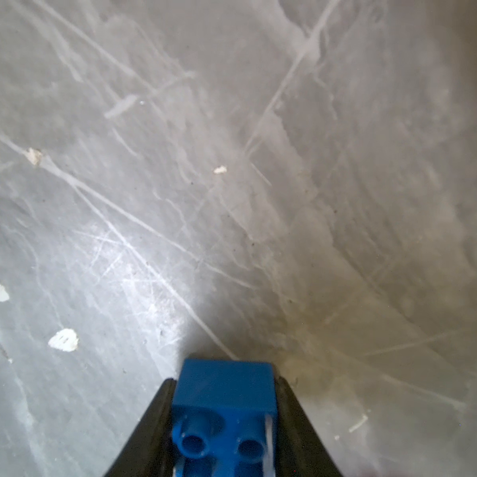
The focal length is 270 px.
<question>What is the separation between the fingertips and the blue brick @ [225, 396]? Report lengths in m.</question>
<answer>About 0.016 m</answer>
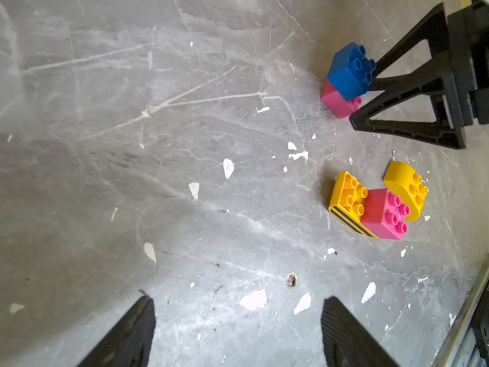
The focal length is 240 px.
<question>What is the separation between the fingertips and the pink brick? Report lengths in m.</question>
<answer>About 0.202 m</answer>
